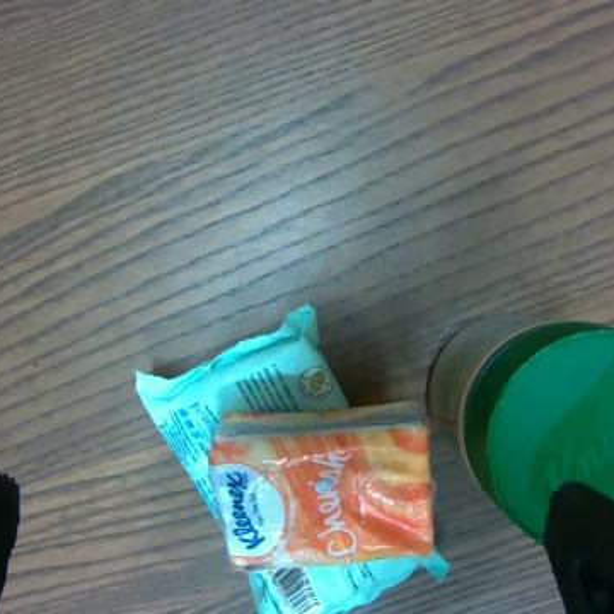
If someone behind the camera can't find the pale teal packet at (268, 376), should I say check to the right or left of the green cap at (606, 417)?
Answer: left
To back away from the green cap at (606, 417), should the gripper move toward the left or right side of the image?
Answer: left
